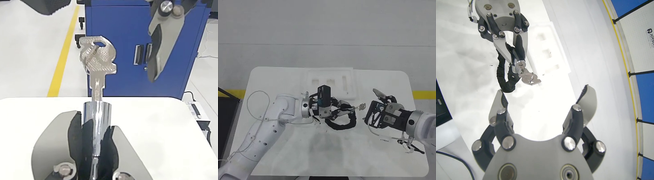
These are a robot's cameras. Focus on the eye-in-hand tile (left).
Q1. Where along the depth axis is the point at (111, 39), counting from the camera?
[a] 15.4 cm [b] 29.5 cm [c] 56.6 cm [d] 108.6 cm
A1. d

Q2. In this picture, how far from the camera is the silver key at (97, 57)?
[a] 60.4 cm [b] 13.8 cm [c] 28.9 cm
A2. b

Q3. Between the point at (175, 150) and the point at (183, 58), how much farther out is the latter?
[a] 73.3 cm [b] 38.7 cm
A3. a

